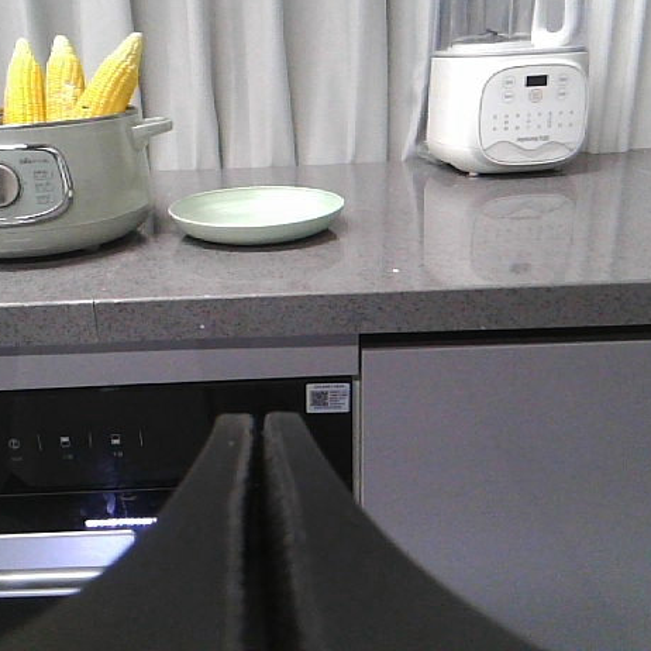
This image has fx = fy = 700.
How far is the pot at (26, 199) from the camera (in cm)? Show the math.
Actual size ~ 12.2 cm
Edges: (24, 126), (28, 256)
Size in pixels = sqrt((28 - 24)**2 + (256 - 126)**2) = 130 px
Depth = focal length * actual size / size in pixels = 700 * 12.2 / 130 = 65.7 cm
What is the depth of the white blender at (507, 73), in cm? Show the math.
Actual size ~ 21.0 cm
Edges: (431, 73), (586, 73)
Size in pixels = 586 - 431 = 155 px
Depth = focal length * actual size / size in pixels = 700 * 21.0 / 155 = 94.8 cm
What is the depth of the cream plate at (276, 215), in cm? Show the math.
Actual size ~ 18.4 cm
Edges: (171, 215), (337, 215)
Size in pixels = 337 - 171 = 166 px
Depth = focal length * actual size / size in pixels = 700 * 18.4 / 166 = 77.6 cm
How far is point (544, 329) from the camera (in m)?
0.607
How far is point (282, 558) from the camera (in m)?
0.085
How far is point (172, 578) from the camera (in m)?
0.070
